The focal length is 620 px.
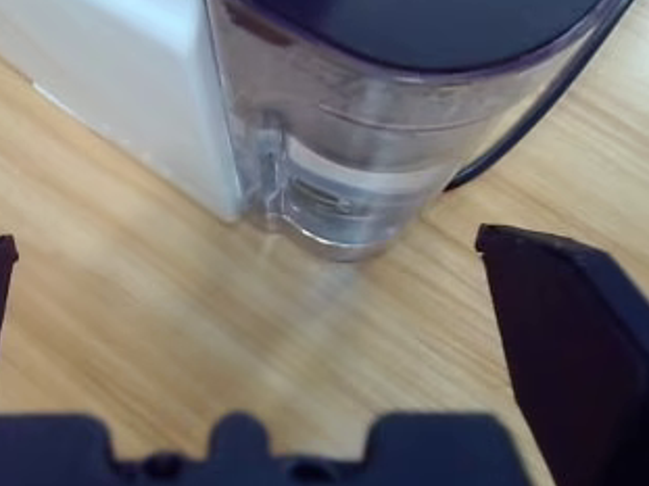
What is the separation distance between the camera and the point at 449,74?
122 millimetres

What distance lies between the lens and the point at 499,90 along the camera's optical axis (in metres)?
0.13

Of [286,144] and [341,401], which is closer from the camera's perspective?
[286,144]

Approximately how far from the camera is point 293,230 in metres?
0.26

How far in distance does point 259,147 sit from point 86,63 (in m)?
0.07

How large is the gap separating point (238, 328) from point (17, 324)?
0.10 meters

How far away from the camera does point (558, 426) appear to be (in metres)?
0.10

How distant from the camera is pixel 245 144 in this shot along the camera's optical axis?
0.627 feet

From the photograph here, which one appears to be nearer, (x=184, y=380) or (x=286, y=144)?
(x=286, y=144)

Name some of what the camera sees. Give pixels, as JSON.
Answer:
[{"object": "clear water tank", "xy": [385, 134]}]

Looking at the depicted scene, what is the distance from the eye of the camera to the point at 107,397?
25.9 centimetres

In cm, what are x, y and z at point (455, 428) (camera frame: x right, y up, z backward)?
(1.2, -1.7, -5.8)

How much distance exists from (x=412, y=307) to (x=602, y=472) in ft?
0.63

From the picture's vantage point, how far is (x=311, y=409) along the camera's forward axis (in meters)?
0.26

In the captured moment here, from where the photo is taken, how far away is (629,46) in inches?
12.57

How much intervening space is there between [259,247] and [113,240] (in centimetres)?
6.8

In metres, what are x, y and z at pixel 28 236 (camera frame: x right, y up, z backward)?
(-0.138, 0.003, -0.275)

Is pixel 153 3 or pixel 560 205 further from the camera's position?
pixel 560 205
